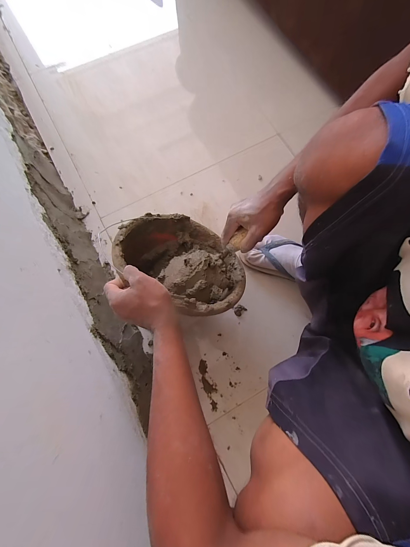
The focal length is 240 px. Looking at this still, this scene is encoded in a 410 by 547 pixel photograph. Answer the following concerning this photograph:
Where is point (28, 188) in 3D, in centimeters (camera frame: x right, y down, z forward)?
(-34.3, -16.5, 46.6)

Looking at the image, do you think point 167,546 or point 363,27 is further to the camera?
point 363,27

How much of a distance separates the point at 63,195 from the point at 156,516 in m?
0.711

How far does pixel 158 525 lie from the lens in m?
0.196

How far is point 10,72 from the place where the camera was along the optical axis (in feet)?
2.653

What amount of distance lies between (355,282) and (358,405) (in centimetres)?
14.4

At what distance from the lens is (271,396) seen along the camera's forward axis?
0.311m

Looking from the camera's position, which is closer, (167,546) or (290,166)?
(167,546)

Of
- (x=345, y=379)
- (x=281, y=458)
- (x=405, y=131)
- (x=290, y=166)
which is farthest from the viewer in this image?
(x=290, y=166)

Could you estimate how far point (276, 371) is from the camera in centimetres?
36.0

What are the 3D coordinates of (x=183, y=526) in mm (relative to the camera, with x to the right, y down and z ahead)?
(-16, 194, 184)

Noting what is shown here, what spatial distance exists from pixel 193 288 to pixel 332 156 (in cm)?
27.6

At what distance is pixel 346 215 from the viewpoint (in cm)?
23.4

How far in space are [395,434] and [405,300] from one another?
0.427 ft

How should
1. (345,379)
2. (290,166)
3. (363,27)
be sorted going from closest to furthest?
(345,379), (290,166), (363,27)

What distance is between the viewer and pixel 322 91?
77.3cm

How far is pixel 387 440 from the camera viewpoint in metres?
0.222

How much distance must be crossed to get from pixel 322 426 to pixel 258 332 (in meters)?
0.369

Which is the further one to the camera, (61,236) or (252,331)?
(252,331)

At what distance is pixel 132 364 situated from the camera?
19.05 inches

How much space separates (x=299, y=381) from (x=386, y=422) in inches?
4.13

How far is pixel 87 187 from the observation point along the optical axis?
0.701 metres

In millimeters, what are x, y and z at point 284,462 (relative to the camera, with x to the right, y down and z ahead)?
(70, 168, 213)
